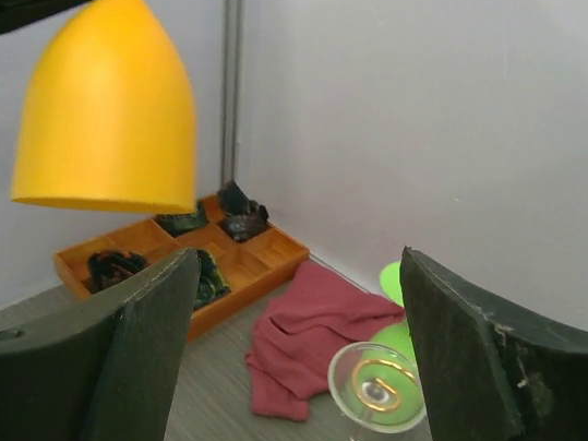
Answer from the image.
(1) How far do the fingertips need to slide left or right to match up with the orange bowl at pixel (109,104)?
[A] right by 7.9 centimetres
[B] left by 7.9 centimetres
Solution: B
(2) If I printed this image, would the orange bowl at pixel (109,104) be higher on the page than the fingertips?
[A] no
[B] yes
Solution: B
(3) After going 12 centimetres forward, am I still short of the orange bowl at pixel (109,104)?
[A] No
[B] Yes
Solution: A
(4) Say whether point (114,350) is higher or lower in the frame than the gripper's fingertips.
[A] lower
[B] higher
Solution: A
